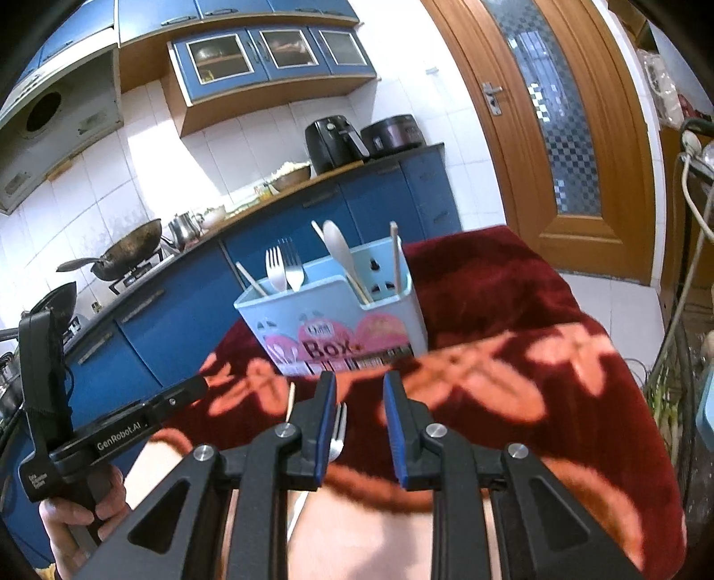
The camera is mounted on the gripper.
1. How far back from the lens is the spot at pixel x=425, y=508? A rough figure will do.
Around 14 centimeters.
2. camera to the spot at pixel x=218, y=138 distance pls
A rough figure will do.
Looks like 101 centimeters.
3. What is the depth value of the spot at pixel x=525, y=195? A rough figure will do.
The camera is 111 centimeters from the spot at pixel x=525, y=195.
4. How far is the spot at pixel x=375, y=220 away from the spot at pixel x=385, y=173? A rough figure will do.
I'd say 22 centimeters.
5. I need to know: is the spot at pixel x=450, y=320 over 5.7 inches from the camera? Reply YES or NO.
YES
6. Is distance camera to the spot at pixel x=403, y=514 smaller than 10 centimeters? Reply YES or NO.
NO
